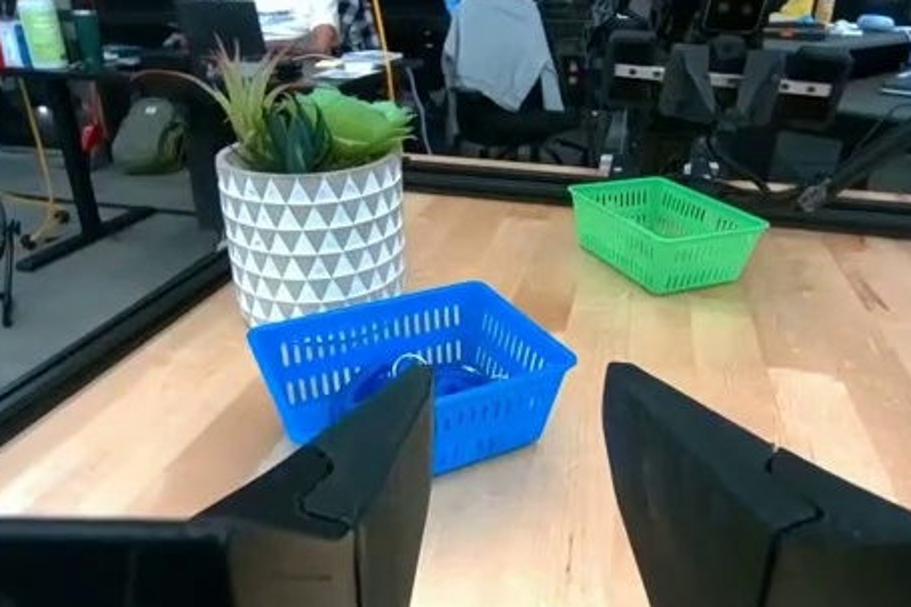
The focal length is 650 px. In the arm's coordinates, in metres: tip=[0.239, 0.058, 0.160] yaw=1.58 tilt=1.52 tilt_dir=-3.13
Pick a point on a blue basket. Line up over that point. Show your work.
Blue basket: at (457, 325)
Spot straight below the gripper: below the picture
Gap right in the picture ≈ -0.005 m
Gap up in the picture ≈ 0.291 m
Picture right, in the arm's axes = (cos(yaw), sin(yaw)) = (cos(1.58), sin(1.58)) = (-0.009, 1.000)
Picture up, in the arm's axes = (-sin(yaw), cos(yaw)) = (-1.000, -0.009)
Move = gap right · picture right + gap up · picture up = -0.005 · (-0.009, 1.000) + 0.291 · (-1.000, -0.009) = (-0.291, -0.008) m
New position = tip + move = (0.239, 0.058) + (-0.291, -0.008) = (-0.052, 0.050) m
Length of the move = √((-0.291)² + (-0.008)²) = 0.291 m
Lined up to begin with (within 0.02 m)? 0.291 ≥ 0.02, so no
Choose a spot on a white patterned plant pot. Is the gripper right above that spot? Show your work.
White patterned plant pot: at (315, 233)
Spot straight below the gripper: below the picture
Gap right in the picture ≈ -0.102 m
Gap up in the picture ≈ 0.315 m
Picture right, in the arm's axes = (cos(yaw), sin(yaw)) = (cos(1.58), sin(1.58)) = (-0.009, 1.000)
Picture up, in the arm's axes = (-sin(yaw), cos(yaw)) = (-1.000, -0.009)
Move = gap right · picture right + gap up · picture up = -0.102 · (-0.009, 1.000) + 0.315 · (-1.000, -0.009) = (-0.314, -0.105) m
New position = tip + move = (0.239, 0.058) + (-0.314, -0.105) = (-0.075, -0.047) m
Length of the move = √((-0.314)² + (-0.105)²) = 0.331 m
Lined up (within 0.02 m)? 0.331 ≥ 0.02, so no
